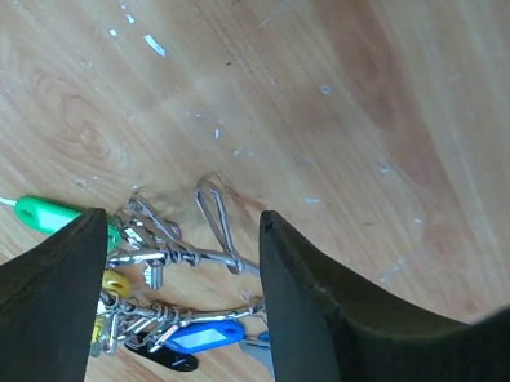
In the gripper's forward direction, the gap from the tips to the blue-tagged key at (199, 337) measures 1.8 cm.
To be in line with the blue-tagged key at (199, 337), the fingertips should slide 0.5 cm to the right.
